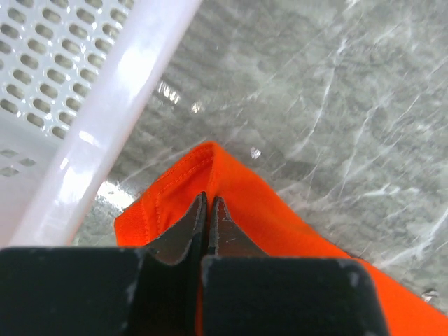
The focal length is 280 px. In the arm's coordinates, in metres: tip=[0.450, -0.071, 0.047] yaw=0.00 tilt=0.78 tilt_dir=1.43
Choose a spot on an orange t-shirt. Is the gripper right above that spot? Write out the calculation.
Orange t-shirt: at (238, 189)
Where the gripper would land: (208, 193)
Gap right in the image ≈ 0.018 m
Gap up in the image ≈ 0.003 m
Image right, in the arm's axes = (cos(yaw), sin(yaw)) = (cos(0.00), sin(0.00)) = (1.000, 0.000)
Image up, in the arm's axes = (-sin(yaw), cos(yaw)) = (0.000, 1.000)
Move = gap right × image right + gap up × image up = 0.018 × (1.000, 0.000) + 0.003 × (0.000, 1.000) = (0.018, 0.003) m
Goal = tip + move = (0.450, -0.071) + (0.018, 0.003) = (0.468, -0.068) m
Distance to move = √(0.018² + 0.003²) = 0.018 m
Lined up (within 0.02 m)? 0.018 < 0.02, so yes
